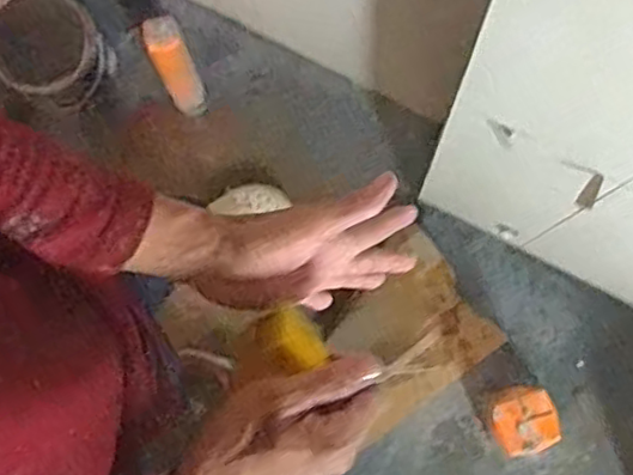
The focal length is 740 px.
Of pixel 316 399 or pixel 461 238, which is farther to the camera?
pixel 461 238

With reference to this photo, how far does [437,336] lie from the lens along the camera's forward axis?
133.9cm

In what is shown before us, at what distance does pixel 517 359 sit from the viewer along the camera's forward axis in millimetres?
1341

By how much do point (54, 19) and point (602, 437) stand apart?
1.192 meters

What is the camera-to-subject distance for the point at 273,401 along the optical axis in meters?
0.448

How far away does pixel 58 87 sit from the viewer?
4.230 feet

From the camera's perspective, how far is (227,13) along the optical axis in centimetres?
147.5

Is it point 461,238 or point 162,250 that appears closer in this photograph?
point 162,250

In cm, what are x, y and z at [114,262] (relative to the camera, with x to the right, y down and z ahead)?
(-11.8, 1.6, 46.2)

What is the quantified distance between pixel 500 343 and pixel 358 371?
93.9cm

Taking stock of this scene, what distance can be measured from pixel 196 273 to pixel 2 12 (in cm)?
102.8

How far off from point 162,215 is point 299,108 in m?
1.070

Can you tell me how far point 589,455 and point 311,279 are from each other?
99.0 centimetres

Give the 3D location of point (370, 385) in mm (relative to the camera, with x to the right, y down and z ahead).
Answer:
(34, 93, 459)

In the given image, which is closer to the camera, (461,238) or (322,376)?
(322,376)

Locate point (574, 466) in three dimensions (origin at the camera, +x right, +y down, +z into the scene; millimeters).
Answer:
(474, 420, 1298)

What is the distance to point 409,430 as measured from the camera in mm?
1317

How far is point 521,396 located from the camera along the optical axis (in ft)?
3.879

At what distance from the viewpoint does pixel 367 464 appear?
130.9 cm

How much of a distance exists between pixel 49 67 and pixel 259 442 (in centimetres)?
103.2

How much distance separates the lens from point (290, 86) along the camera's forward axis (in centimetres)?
149.6
